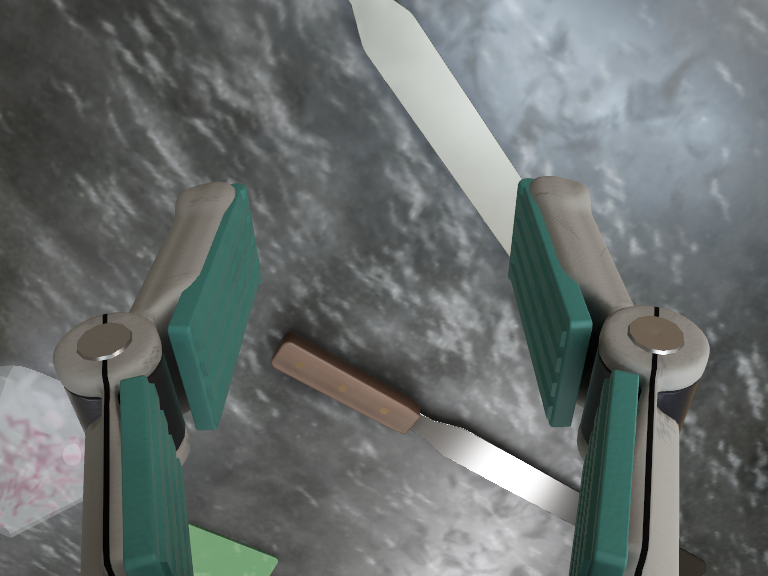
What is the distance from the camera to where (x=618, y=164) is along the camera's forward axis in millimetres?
431

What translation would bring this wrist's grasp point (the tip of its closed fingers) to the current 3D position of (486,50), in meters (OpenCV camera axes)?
(0.060, -0.133, 0.268)

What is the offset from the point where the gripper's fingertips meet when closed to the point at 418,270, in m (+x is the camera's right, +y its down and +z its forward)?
(0.023, -0.007, 0.329)

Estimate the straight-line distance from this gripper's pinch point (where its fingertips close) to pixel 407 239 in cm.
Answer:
32.1

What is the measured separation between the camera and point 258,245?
0.46 metres

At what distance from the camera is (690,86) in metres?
0.41

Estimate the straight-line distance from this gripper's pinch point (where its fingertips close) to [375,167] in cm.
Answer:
30.8

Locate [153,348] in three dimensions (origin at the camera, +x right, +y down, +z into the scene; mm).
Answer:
(-34, 9, 101)

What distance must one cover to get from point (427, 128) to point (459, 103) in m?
0.02

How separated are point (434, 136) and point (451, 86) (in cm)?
3.1

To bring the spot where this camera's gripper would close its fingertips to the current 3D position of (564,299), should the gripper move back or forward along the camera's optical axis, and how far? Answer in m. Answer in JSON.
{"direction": "back", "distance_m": 0.028}

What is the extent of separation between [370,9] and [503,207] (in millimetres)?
143

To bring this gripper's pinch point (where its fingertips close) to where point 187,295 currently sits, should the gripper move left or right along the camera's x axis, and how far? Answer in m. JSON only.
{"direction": "left", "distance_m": 0.031}

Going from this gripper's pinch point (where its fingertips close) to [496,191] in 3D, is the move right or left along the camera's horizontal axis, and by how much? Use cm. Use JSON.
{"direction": "right", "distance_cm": 7.1}

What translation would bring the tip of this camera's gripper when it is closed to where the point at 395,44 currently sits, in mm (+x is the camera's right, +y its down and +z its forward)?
(7, -134, 261)

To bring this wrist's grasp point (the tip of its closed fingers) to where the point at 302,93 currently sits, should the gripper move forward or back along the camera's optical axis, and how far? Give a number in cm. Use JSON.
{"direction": "forward", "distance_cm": 28.1}

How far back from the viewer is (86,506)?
9.1 centimetres

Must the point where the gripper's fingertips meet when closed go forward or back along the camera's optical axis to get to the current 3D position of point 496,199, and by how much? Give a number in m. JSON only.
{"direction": "forward", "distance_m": 0.302}

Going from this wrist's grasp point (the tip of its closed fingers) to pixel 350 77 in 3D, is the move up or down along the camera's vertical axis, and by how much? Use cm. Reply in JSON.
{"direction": "up", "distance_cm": 12.0}

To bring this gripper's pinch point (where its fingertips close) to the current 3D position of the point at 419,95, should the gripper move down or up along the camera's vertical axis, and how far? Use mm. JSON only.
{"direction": "up", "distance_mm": 109}
